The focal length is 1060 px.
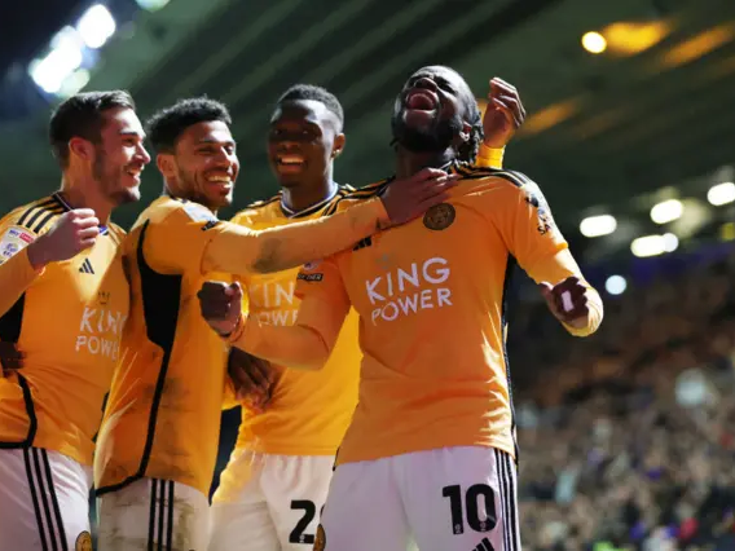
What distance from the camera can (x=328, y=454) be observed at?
4.15m

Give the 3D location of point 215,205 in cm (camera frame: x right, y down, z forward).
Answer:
(-61, -28, 422)

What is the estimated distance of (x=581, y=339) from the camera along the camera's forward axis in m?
18.3

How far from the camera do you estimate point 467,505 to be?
2.87 m

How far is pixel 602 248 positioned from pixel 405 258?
1620 centimetres

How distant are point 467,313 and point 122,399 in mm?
1388

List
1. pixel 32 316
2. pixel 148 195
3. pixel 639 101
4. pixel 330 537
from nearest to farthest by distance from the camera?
pixel 330 537 → pixel 32 316 → pixel 639 101 → pixel 148 195

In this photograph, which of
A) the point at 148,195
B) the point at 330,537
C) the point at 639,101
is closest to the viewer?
the point at 330,537

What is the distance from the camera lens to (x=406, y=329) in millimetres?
3114

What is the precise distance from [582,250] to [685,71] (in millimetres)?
5522

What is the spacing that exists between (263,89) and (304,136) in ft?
35.4

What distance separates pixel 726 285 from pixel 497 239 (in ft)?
44.5

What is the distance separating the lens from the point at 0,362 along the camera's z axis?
350 centimetres

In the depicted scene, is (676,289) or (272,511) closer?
(272,511)

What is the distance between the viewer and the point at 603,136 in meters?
15.8

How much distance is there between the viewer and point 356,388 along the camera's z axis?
4219mm

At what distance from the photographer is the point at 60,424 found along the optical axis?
11.6 feet

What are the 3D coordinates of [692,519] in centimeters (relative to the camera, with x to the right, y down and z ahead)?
(357, 267, 1159)

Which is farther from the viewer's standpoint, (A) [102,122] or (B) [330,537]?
(A) [102,122]

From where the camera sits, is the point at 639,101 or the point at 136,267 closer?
the point at 136,267

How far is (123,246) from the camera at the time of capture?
3.93 m

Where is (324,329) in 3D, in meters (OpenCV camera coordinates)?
(-0.14, 0.17, 3.39)

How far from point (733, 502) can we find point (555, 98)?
6.07 m
